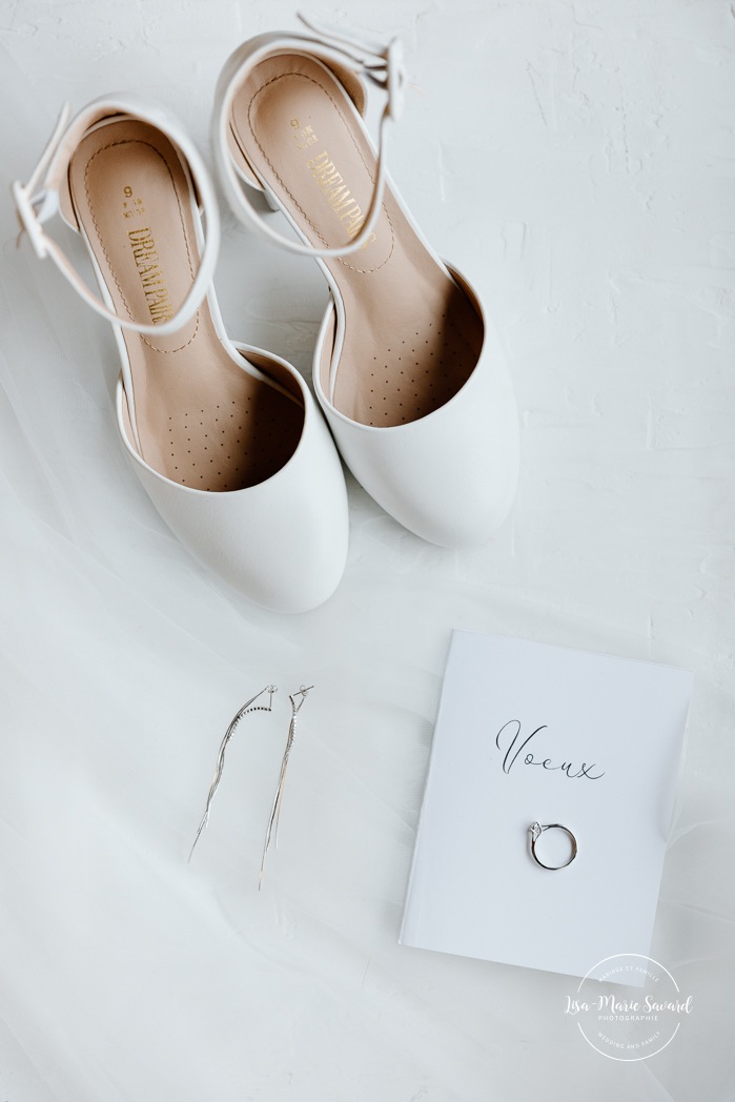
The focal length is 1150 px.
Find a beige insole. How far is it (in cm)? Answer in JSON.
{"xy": [373, 279], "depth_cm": 47.5}
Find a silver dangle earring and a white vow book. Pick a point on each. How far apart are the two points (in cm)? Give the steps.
Silver dangle earring: pixel (282, 776), depth ≈ 48.0 cm
White vow book: pixel (546, 777), depth ≈ 48.2 cm
Gap across the image ≈ 11.0 cm
Depth gap = 48.2 - 48.0 = 0.2 cm
Straight-line distance = sqrt(gap across the image^2 + depth gap^2) = sqrt(11.0^2 + 0.2^2) = 11.0 cm
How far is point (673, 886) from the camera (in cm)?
47.5
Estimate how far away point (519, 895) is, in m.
0.48
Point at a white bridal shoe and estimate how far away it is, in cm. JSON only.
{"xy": [375, 280], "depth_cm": 47.5}
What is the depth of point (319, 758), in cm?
48.8
